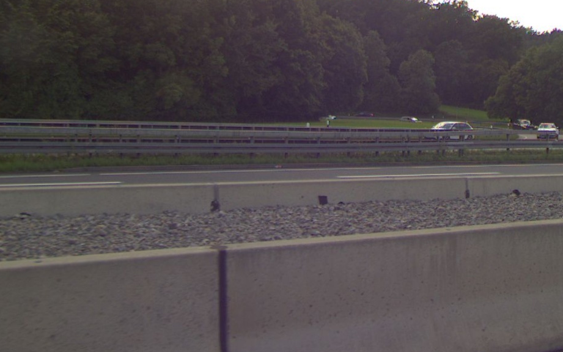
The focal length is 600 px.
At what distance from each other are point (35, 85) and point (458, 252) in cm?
4423

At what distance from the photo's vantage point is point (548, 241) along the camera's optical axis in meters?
4.36

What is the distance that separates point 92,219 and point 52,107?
41.2 metres

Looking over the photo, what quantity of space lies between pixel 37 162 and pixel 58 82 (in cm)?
3846

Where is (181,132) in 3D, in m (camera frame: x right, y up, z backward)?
(-3.49, 1.52, -21.85)

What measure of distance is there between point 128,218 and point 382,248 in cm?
229

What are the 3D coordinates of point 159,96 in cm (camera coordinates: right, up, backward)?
(-958, 610, -4863)

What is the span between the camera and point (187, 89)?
48929 millimetres

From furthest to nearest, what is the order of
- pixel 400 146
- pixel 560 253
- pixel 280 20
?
pixel 280 20, pixel 400 146, pixel 560 253

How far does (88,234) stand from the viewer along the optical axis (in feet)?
14.4

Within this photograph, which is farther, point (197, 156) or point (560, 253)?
point (197, 156)

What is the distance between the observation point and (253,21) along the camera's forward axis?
5797 cm

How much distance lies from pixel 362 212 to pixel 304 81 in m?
55.9

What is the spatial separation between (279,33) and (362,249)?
191ft

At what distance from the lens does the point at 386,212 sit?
571 cm

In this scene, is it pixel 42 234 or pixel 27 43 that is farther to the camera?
pixel 27 43

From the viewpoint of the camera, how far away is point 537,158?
24.5 meters

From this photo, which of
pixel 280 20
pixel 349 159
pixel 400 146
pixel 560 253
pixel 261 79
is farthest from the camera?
pixel 280 20

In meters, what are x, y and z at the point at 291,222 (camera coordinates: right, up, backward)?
(0.09, -0.36, -5.02)

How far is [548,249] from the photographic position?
4.37 m

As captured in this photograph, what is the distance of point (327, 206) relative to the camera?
19.5 feet

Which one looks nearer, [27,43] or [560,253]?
[560,253]

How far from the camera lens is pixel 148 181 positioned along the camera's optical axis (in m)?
5.68
